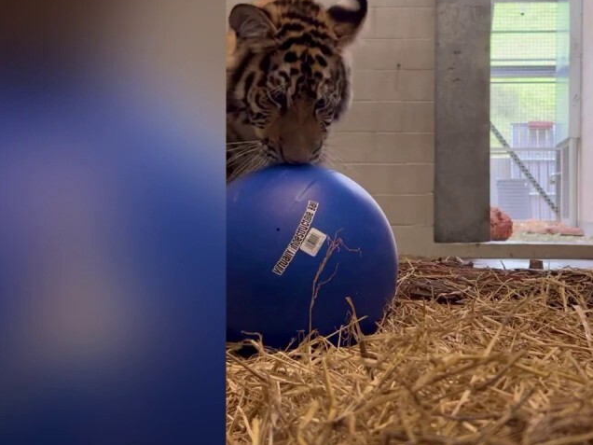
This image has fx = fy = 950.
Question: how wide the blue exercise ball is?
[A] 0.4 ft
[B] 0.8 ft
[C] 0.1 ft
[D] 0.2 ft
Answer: B

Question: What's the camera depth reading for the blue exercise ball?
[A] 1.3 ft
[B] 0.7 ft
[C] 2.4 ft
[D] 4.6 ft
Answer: D

